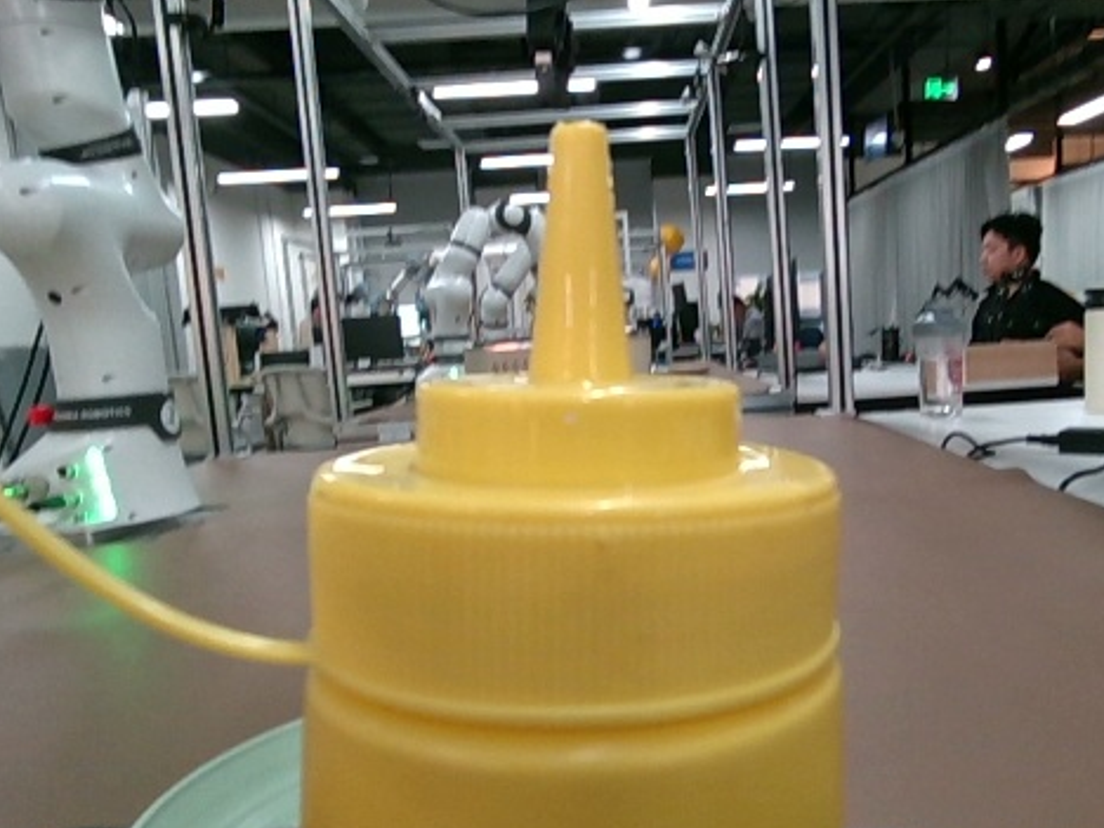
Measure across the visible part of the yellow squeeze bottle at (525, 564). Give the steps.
Physical span ≈ 5.3 cm
Edge pixels: (312, 564), (836, 564)
Apparent span = 836 - 312 = 524 px
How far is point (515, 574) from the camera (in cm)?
8.1
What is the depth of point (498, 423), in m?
0.088
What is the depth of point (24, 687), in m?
0.522
